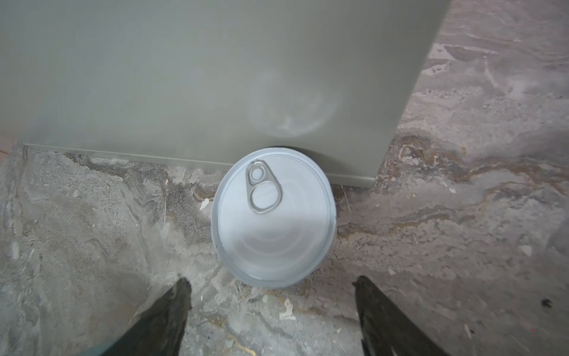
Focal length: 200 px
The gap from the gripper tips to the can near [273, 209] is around 3.8 cm.
